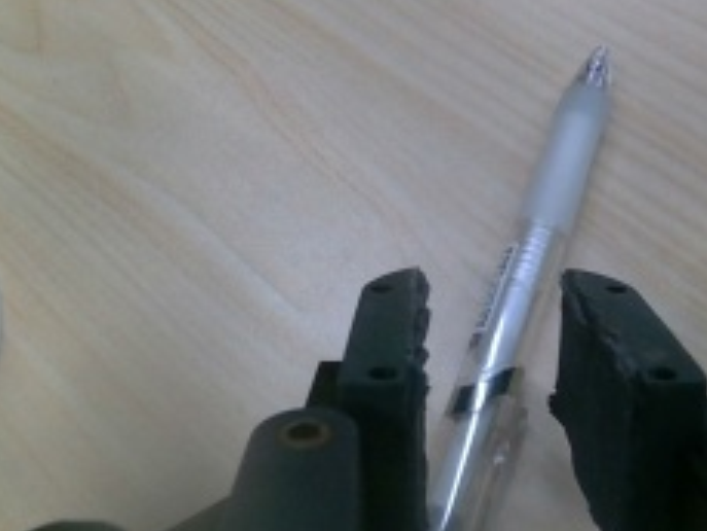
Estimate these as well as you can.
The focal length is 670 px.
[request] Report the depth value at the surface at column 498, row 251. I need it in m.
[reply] 0.142 m
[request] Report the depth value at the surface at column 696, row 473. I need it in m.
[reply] 0.068 m
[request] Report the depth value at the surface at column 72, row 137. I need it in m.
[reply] 0.177 m
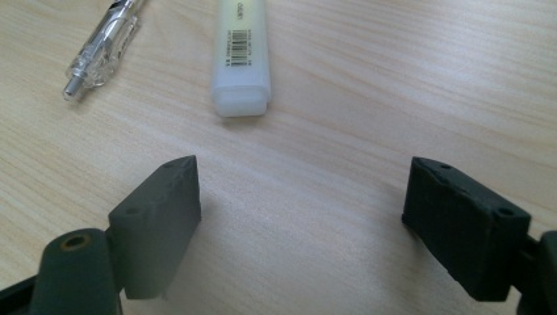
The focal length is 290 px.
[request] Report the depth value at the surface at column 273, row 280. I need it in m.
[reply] 0.093 m
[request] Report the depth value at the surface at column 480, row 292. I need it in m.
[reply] 0.064 m
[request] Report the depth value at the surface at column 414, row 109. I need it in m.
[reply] 0.127 m
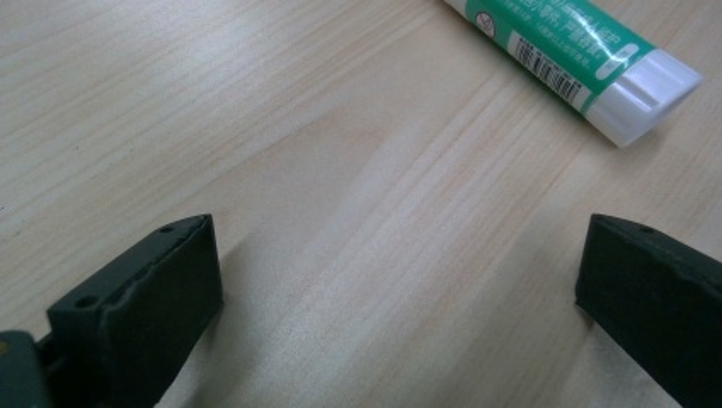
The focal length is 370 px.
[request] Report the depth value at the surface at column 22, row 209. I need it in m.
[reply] 0.111 m
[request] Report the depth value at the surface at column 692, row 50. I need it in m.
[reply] 0.142 m
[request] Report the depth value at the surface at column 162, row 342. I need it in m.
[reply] 0.066 m
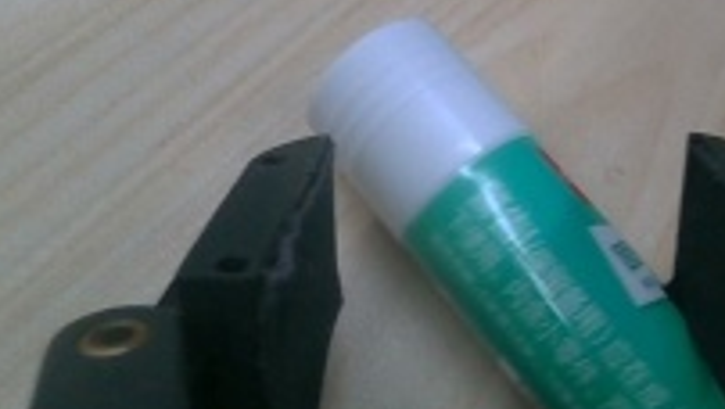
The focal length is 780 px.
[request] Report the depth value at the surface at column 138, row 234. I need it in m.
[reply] 0.130 m
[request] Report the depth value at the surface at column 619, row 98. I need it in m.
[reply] 0.144 m
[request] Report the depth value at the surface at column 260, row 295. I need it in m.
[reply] 0.072 m
